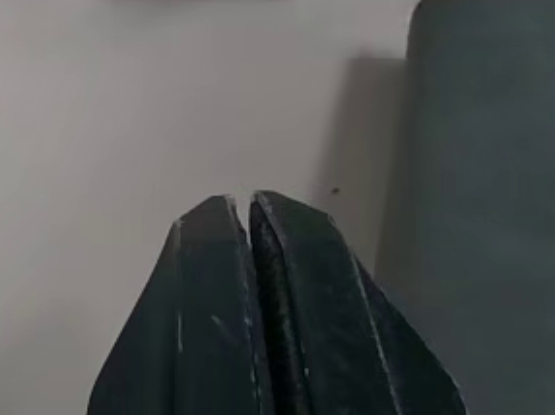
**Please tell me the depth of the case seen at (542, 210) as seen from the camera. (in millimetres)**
156 millimetres

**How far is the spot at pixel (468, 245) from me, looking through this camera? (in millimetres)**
152 millimetres

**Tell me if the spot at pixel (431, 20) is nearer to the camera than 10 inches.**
yes

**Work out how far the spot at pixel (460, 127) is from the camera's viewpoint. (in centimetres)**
17.2 centimetres

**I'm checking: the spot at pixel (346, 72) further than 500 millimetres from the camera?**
no

